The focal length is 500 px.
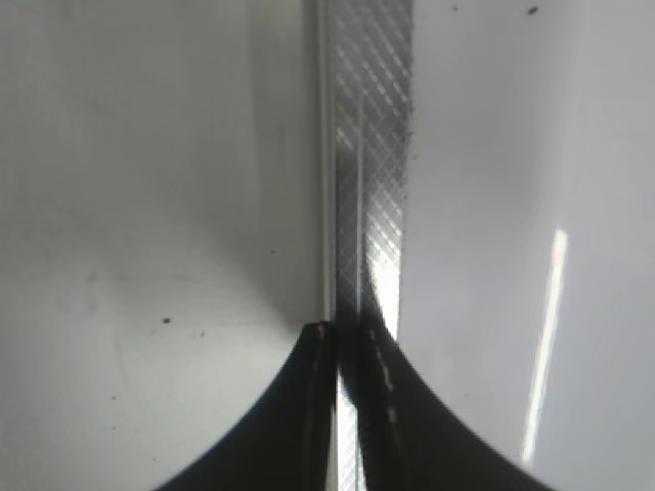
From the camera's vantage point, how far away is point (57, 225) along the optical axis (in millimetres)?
105

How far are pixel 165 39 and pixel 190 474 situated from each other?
75 mm

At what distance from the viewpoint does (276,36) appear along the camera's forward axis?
0.310ft

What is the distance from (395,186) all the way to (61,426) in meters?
0.099

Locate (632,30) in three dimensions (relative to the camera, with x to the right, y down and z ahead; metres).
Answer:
(0.064, -0.041, 0.106)

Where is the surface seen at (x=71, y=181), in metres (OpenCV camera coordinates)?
(-0.052, -0.010, 0.102)

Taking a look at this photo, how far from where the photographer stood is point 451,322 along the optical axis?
12.4 centimetres

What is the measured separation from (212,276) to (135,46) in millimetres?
50

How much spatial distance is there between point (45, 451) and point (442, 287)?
0.105m

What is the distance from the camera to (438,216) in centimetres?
11.1

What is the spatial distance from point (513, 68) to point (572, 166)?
29 millimetres

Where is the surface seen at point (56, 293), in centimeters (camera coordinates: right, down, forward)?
(-5.9, 1.4, 11.1)

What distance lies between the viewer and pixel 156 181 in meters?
0.105

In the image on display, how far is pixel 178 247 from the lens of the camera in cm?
11.1

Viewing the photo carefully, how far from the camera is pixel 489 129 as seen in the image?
0.106 m

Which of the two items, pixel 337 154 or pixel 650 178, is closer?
pixel 337 154

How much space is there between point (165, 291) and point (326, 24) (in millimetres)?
67

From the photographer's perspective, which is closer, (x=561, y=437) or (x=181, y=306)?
(x=181, y=306)

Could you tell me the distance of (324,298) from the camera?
11.9 cm

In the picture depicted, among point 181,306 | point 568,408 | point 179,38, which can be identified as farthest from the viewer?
point 568,408

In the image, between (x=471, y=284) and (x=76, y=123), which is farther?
(x=471, y=284)

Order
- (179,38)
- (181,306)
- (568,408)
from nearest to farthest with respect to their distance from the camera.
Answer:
(179,38), (181,306), (568,408)

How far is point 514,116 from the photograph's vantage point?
0.106 metres
